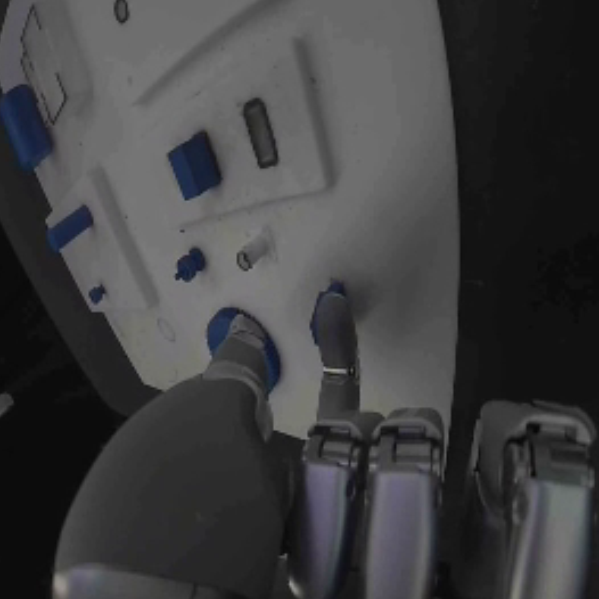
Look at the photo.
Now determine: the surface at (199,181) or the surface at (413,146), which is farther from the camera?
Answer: the surface at (199,181)
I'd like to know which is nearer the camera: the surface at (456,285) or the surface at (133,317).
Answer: the surface at (456,285)
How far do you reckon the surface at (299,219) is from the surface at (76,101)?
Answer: 0.177 m
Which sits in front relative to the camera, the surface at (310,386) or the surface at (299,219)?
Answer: the surface at (299,219)
